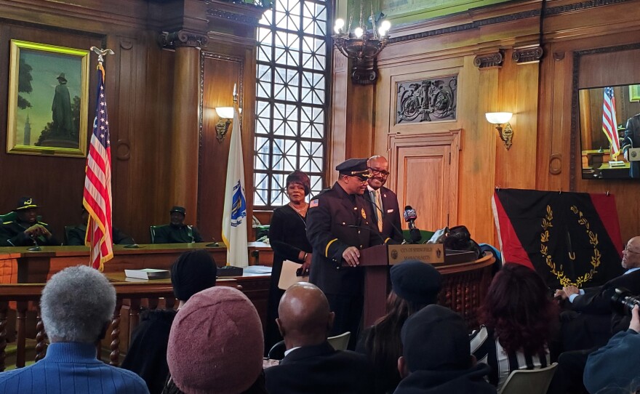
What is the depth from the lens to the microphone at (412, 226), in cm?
480.9
